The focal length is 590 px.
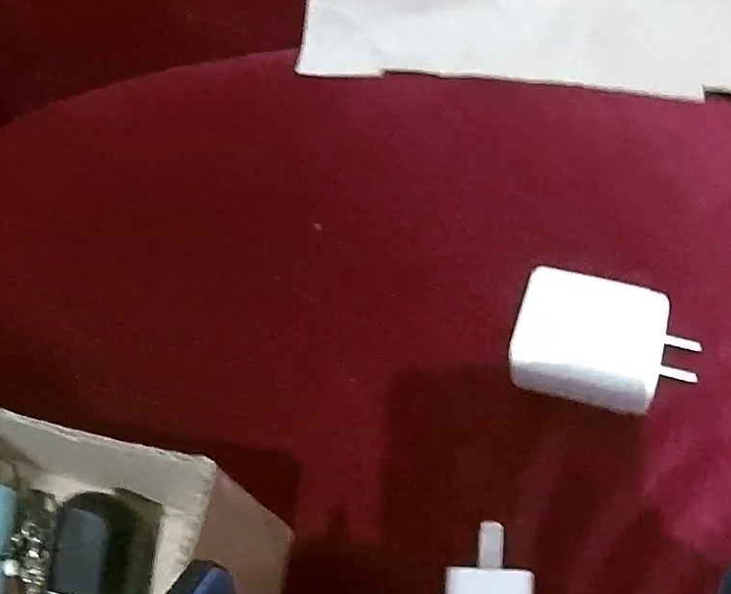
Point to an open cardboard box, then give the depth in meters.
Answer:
(225,545), 0.154 meters

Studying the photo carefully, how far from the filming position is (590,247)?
0.792 ft

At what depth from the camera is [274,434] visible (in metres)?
0.23

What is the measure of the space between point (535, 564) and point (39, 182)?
413 mm

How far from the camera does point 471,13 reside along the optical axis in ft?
1.09

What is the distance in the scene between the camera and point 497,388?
0.21m

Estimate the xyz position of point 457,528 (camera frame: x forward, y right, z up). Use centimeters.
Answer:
(18.9, 3.0, -7.9)

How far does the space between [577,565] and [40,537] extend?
218mm

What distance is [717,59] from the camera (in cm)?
29.0

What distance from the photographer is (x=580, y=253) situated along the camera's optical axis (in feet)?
0.79

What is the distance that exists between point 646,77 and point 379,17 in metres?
0.17

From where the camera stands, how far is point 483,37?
1.083 feet

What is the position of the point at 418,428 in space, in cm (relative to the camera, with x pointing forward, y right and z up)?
(21.4, 1.9, -4.8)

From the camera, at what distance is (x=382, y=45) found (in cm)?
34.8

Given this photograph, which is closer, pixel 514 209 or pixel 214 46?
pixel 514 209

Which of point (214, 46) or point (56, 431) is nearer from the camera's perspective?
point (56, 431)

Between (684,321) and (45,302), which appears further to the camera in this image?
(45,302)

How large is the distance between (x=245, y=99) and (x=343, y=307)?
0.19 metres
